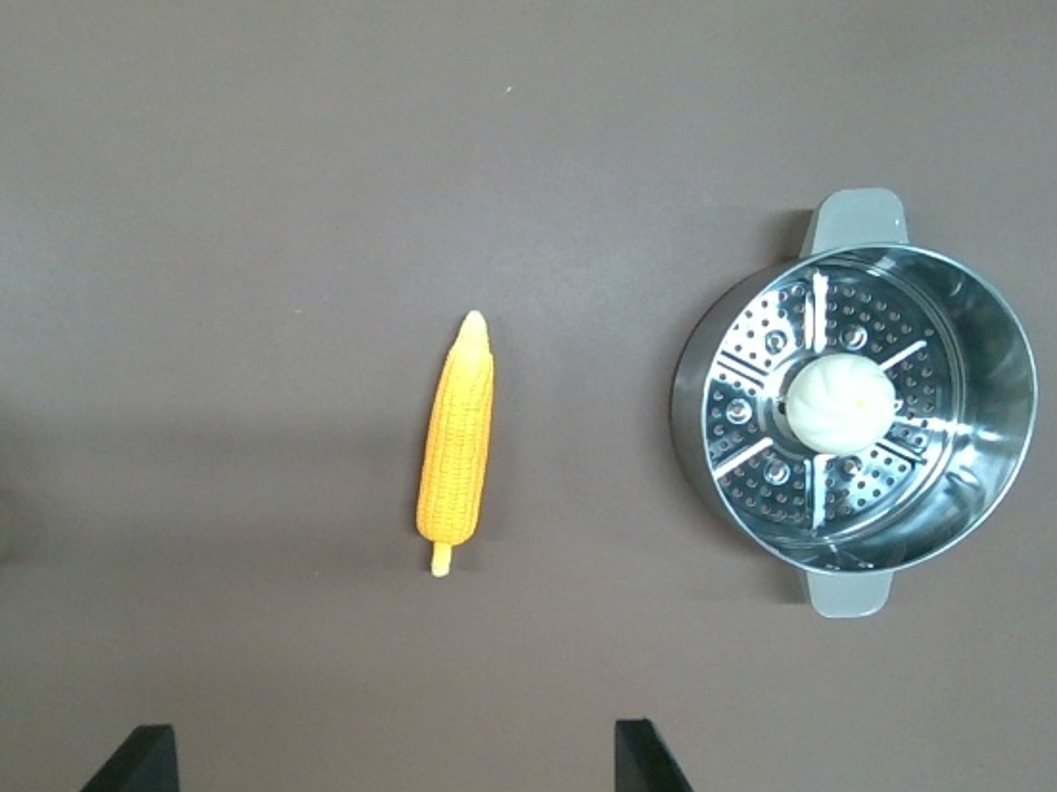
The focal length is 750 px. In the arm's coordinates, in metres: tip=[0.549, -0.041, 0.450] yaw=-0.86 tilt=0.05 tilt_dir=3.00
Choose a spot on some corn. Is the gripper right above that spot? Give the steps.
Corn: at (457, 440)
Spot straight below the gripper: (447, 463)
Error right in the image ≈ 0.007 m
Error up in the image ≈ 0.018 m
Image right, in the arm's axes = (cos(yaw), sin(yaw)) = (cos(-0.86), sin(-0.86)) = (0.652, -0.758)
Image up, in the arm's axes = (-sin(yaw), cos(yaw)) = (0.758, 0.652)
Move = error right × image right + error up × image up = 0.007 × (0.652, -0.758) + 0.018 × (0.758, 0.652) = (0.018, 0.006) m
Target = tip + move = (0.549, -0.041) + (0.018, 0.006) = (0.567, -0.035) m
Length of the move = √(0.018² + 0.006²) = 0.019 m
Lined up (within 0.02 m)? 0.019 < 0.02, so yes
